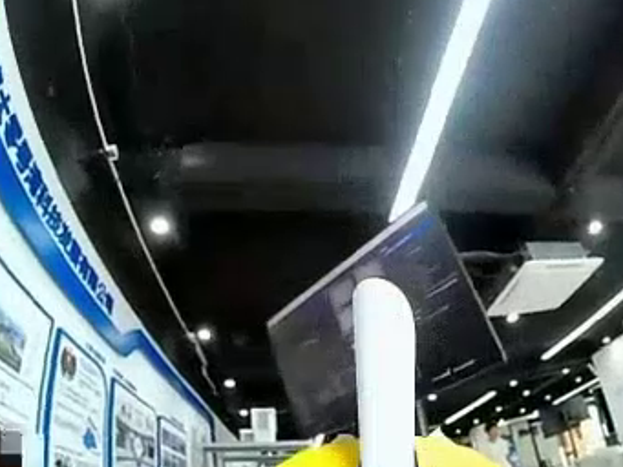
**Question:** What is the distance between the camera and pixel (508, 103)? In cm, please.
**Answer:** That's 208.1 centimetres.

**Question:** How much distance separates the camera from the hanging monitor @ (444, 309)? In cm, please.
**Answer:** About 66.6 centimetres.

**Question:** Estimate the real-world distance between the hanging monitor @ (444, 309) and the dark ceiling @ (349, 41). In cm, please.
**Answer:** approx 173.4 centimetres

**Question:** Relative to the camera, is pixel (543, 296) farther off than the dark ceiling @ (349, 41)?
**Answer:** Yes

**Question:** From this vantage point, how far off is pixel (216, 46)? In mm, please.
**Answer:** It's about 1920 millimetres away.

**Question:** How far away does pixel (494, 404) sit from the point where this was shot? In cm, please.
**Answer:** About 464.4 centimetres.

